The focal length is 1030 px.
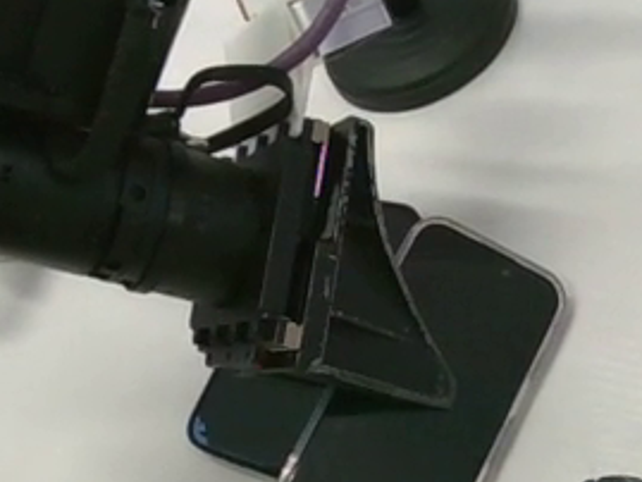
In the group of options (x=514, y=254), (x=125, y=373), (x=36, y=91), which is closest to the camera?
(x=36, y=91)

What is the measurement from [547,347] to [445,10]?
215 mm

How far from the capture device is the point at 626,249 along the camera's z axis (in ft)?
1.507

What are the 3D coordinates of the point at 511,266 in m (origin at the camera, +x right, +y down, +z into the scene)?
(0.083, 0.012, 0.453)

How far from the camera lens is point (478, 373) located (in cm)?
43.4

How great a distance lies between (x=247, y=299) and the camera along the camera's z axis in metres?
0.380

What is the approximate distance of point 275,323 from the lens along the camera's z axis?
0.372 m

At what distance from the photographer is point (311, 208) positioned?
1.260ft

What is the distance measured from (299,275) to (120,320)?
232mm

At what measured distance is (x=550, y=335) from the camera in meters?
0.451

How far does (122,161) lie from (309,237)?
7.3 centimetres

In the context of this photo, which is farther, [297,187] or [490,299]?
[490,299]

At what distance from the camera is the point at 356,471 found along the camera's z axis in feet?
1.356

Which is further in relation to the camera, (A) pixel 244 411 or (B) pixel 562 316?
(A) pixel 244 411

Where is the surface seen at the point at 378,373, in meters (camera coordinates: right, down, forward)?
(0.023, 0.053, 0.410)

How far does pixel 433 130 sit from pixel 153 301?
0.180 m

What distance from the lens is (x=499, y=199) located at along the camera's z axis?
50.8cm

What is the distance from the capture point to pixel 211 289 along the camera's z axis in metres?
0.382

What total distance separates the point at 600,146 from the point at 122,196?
9.75 inches

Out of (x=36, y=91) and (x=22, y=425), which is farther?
(x=22, y=425)

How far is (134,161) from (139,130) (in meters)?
0.011

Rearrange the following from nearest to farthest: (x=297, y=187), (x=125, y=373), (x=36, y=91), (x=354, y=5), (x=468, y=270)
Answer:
(x=36, y=91)
(x=297, y=187)
(x=354, y=5)
(x=468, y=270)
(x=125, y=373)

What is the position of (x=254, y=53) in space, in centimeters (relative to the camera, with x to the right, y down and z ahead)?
(-2.6, -7.1, 40.9)
